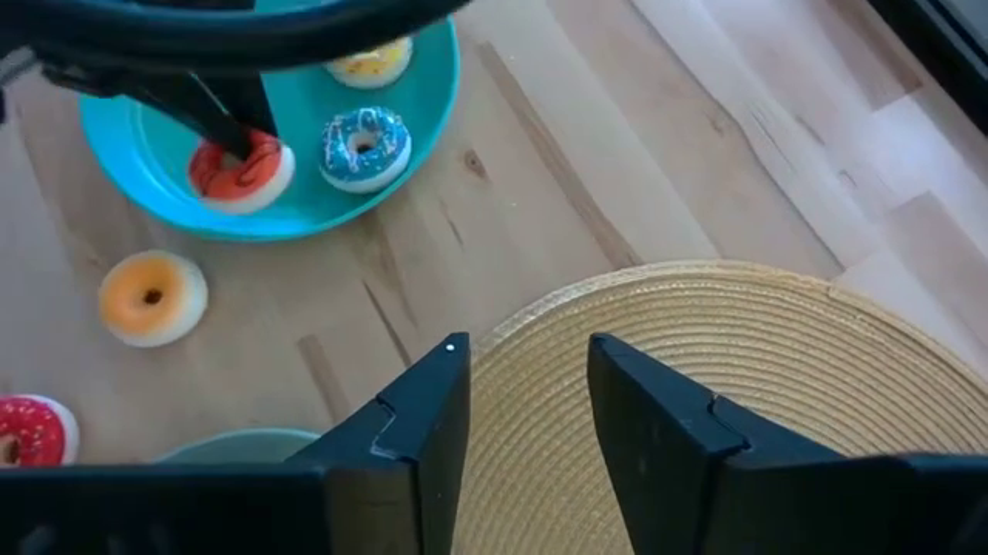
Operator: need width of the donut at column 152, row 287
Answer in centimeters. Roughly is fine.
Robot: 5 centimeters
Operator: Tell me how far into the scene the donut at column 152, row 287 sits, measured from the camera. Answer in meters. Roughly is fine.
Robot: 0.24 meters
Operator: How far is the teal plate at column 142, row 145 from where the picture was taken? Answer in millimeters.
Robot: 266 millimeters
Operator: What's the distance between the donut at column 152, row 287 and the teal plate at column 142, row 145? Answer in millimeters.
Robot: 82 millimeters
